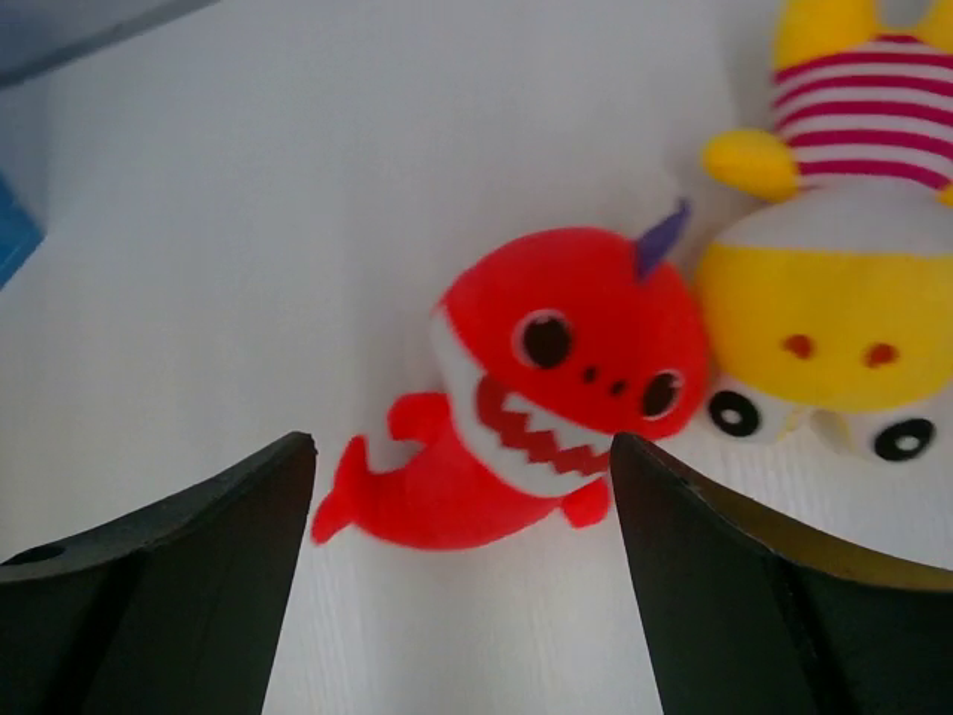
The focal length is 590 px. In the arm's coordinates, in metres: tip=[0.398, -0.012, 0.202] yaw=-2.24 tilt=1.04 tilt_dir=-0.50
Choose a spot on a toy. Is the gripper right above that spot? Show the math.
Toy: at (568, 338)
Going straight down, the gripper lands at: (526, 444)
Gap right in the picture ~ 0.018 m
Gap up in the picture ~ 0.041 m
Picture right, in the arm's axes = (cos(yaw), sin(yaw)) = (cos(-2.24), sin(-2.24)) = (-0.620, -0.784)
Picture up, in the arm's axes = (-sin(yaw), cos(yaw)) = (0.784, -0.620)
Move = gap right * picture right + gap up * picture up = 0.018 * (-0.620, -0.784) + 0.041 * (0.784, -0.620) = (0.021, -0.040) m
Target = tip + move = (0.398, -0.012) + (0.021, -0.040) = (0.419, -0.052) m
Length of the move = sqrt(0.021**2 + (-0.040)**2) = 0.045 m
Lined up (within 0.02 m)? 0.045 >= 0.02, so no
